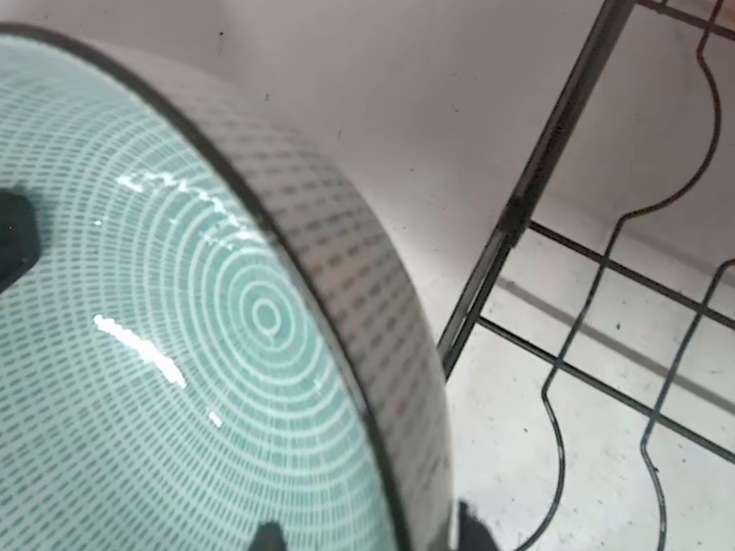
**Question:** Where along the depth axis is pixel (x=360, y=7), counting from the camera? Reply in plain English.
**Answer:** Roughly 11.2 inches.

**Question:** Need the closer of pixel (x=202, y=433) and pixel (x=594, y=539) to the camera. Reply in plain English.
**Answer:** The closer one is pixel (x=202, y=433).

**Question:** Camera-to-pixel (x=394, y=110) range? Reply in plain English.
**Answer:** It's about 11.0 inches away.

